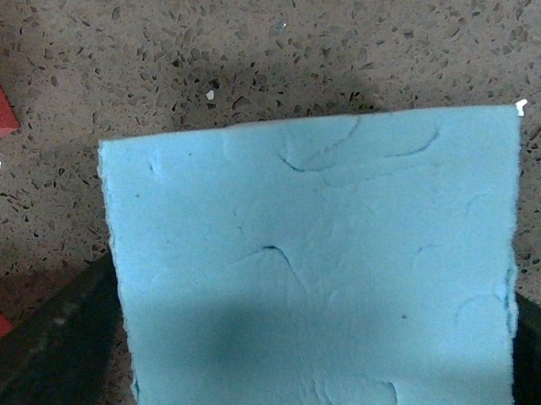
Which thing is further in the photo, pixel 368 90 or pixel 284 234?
pixel 368 90

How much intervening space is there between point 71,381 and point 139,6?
94 mm

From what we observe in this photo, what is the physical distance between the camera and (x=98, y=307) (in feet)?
0.276

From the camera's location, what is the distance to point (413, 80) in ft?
0.407

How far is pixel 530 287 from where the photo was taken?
0.135 meters

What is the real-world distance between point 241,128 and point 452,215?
0.110 feet

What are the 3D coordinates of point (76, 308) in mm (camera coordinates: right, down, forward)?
(-35, 19, 76)

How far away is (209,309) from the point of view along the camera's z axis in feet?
0.209

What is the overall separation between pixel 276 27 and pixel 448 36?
0.158 feet

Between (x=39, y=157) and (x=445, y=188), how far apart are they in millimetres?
103

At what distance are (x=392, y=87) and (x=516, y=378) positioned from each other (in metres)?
0.077

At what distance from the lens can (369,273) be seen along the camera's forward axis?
0.215 ft

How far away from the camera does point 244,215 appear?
2.47 inches

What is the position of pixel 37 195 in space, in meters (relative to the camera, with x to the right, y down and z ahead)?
(-0.065, -0.002, 0.117)

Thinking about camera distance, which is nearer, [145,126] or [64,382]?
[64,382]

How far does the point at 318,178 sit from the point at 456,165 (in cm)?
2.0

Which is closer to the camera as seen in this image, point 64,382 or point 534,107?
point 64,382

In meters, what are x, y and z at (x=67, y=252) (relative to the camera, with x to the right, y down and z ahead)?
(-0.058, 0.014, 0.120)

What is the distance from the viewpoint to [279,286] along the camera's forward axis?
64mm

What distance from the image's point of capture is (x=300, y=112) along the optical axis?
0.399 ft

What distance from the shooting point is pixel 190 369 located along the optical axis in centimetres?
6.5
